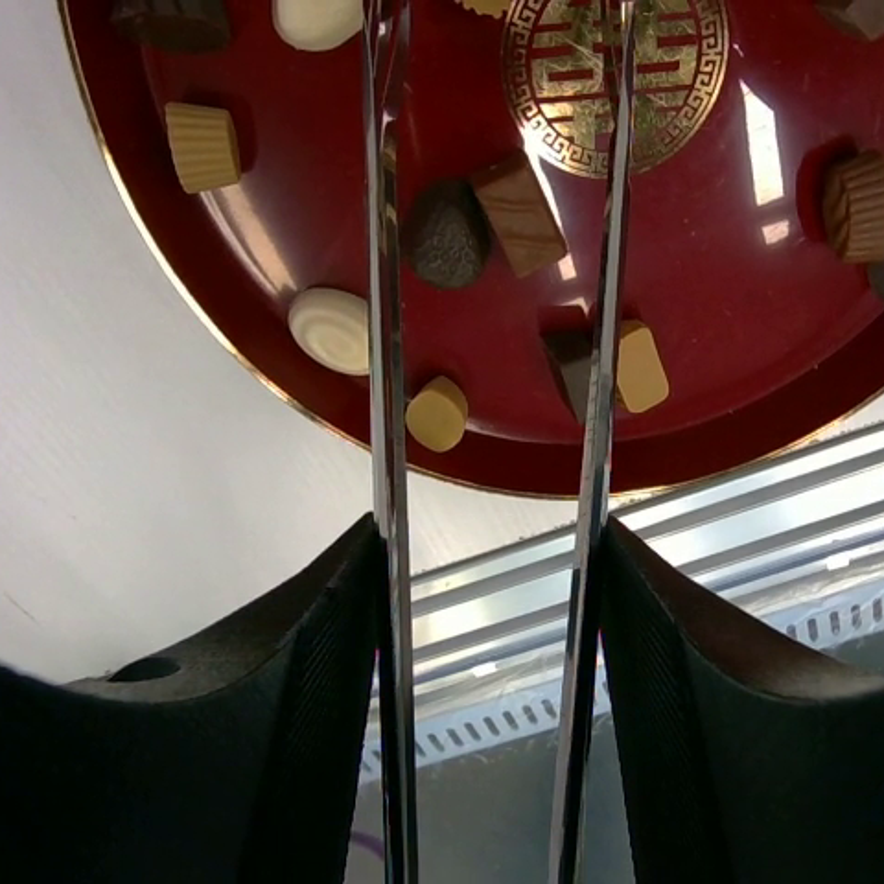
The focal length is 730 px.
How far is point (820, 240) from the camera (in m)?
0.254
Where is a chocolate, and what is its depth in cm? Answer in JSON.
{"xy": [448, 234], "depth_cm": 22.9}
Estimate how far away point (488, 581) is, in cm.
33.8
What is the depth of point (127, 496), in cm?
29.7
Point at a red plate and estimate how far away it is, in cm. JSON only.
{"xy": [774, 336], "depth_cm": 27.3}
